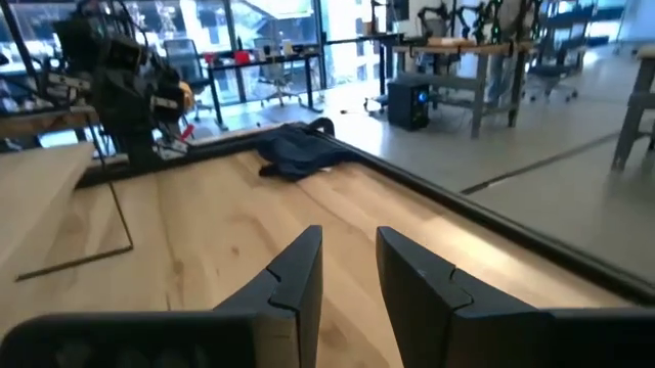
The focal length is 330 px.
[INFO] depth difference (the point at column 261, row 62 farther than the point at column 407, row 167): 1.75 m
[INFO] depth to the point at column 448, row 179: 2.63 m
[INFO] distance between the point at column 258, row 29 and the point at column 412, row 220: 5.00 m
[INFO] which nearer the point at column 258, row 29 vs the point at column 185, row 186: the point at column 185, row 186
